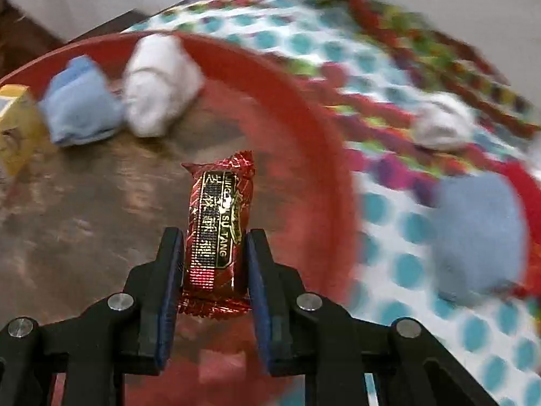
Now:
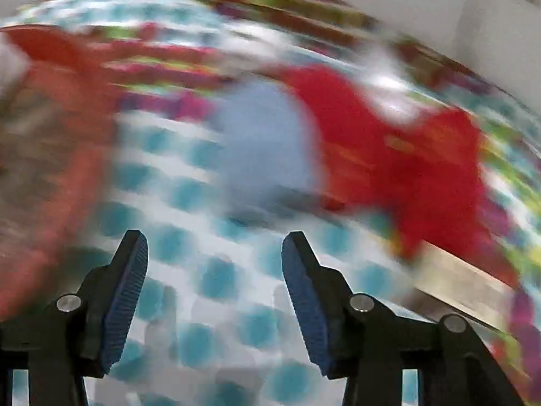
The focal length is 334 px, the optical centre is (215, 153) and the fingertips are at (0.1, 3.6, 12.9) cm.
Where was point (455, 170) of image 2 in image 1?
out of view
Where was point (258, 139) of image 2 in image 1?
[483, 228]
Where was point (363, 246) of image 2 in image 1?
[523, 324]
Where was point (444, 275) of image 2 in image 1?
out of view
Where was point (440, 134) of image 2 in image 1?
out of view
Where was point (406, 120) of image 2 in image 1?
out of view
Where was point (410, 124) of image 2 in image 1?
out of view
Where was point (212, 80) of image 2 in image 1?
[410, 147]
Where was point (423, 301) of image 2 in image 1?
out of view
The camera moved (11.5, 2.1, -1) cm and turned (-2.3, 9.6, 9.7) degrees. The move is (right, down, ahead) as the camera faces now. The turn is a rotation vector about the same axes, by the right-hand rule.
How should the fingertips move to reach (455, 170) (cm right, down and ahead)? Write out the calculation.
Same point in image 1: out of view, so can't triangulate
Estimated depth ≈ 15.6 cm
Right of the camera ≈ 13.9 cm
Down from the camera ≈ 1.0 cm
From the fingertips = (right, down, depth) - fingertips = (13.9, 1.0, 15.6) - (0.1, 3.6, 12.9) = (13.8, -2.6, 2.7) cm
Between the fingers? no
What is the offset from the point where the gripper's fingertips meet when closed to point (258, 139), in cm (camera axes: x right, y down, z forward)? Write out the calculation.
Same point in image 1: (483, 228)
Lens distortion: too large to triangulate
Estimated depth ≈ 16.9 cm
Right of the camera = (x - centre x) * depth / focal length = (258 - 215) * 16.9 / 334 = 2.2 cm
Down from the camera = (y - centre y) * depth / focal length = (139 - 153) * 16.9 / 334 = -0.7 cm
From the fingertips = (right, down, depth) - fingertips = (2.2, -0.7, 16.9) - (0.1, 3.6, 12.9) = (2.1, -4.3, 4.0) cm
Between the fingers? no
